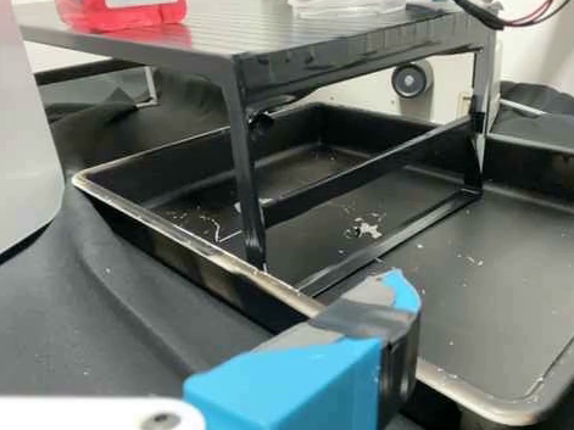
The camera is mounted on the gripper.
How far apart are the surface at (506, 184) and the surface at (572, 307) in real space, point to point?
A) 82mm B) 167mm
B) 167mm

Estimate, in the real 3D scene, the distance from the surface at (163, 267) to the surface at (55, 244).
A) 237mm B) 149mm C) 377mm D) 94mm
D) 94mm

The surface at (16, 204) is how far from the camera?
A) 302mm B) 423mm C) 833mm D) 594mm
B) 423mm

